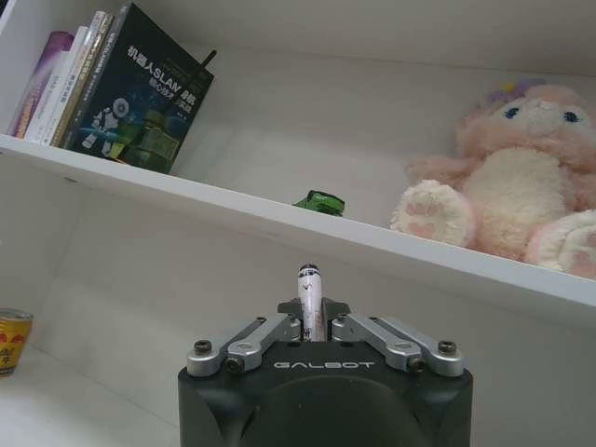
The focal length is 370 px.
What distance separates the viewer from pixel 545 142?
39.1cm

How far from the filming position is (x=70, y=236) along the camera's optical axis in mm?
730

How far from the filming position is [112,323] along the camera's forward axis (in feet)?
2.152

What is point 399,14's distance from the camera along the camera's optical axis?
0.497 meters

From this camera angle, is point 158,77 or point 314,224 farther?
point 158,77

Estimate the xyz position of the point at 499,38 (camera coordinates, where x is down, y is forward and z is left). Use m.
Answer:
(-0.252, 0.483, -0.276)

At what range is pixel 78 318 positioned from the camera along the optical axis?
2.239ft

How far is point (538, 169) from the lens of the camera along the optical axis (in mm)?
380

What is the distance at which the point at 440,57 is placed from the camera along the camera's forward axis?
552mm

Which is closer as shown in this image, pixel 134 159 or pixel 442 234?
pixel 442 234

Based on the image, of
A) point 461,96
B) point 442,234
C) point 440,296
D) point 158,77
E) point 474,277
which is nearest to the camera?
point 474,277

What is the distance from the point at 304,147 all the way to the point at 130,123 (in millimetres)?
289

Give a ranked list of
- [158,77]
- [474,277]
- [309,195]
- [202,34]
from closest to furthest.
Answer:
1. [474,277]
2. [309,195]
3. [158,77]
4. [202,34]

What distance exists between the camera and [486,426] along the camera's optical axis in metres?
0.448

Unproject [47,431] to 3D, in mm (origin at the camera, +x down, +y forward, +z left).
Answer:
(263, 462, 314)

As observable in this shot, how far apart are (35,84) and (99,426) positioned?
1.773 ft

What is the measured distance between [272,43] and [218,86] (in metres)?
0.131

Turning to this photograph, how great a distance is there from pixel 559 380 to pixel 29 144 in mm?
729

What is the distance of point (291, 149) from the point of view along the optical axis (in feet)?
2.034

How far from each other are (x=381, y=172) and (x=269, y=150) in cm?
19.7

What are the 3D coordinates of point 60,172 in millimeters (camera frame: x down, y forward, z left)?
(-90, 606, 390)

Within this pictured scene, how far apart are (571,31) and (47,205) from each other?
85.3 centimetres
